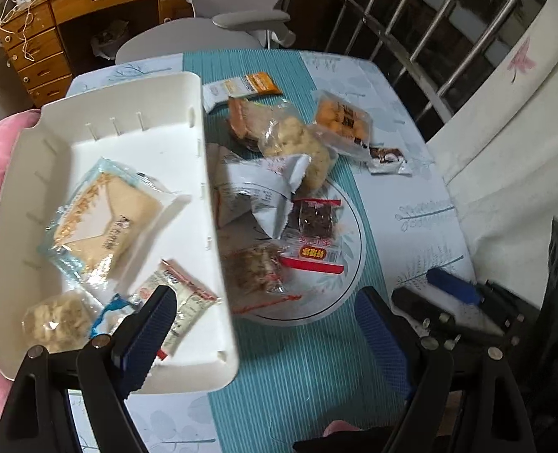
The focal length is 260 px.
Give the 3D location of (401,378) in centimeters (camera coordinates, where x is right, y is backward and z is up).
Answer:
(4.2, -6.8, -5.1)

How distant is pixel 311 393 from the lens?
0.24 m

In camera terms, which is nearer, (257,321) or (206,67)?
(257,321)

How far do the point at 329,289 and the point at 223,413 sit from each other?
0.603 ft

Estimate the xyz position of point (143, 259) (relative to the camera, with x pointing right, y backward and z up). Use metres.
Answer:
(-0.147, -0.252, -0.036)

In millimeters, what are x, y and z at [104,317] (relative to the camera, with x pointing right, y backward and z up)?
(-165, -193, -89)

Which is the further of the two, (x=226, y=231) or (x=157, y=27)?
(x=157, y=27)

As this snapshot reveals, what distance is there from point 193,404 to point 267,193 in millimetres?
232

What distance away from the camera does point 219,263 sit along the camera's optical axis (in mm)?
184

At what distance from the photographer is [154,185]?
0.876 ft

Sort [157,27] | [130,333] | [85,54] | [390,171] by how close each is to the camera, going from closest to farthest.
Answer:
[130,333] → [390,171] → [157,27] → [85,54]

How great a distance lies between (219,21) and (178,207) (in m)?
0.43

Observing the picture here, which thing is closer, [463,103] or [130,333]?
[130,333]

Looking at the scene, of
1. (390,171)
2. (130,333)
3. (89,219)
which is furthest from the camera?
(390,171)

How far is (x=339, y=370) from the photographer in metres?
0.26

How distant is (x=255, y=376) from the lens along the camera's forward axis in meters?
0.24

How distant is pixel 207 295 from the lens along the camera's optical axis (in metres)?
0.25

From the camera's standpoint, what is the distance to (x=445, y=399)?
0.166 feet

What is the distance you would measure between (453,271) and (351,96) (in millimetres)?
351

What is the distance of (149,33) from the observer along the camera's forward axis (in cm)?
66.2

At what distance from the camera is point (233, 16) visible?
1.370ft

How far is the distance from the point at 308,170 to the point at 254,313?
0.554 ft

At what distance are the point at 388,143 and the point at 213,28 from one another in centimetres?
79.4
